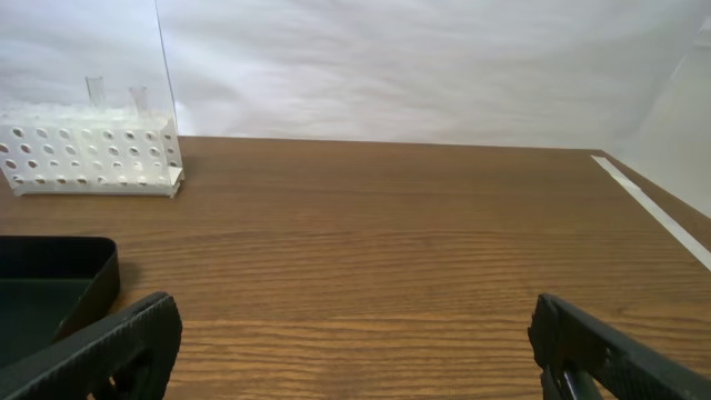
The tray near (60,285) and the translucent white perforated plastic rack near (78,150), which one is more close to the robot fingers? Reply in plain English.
Closer one's the tray.

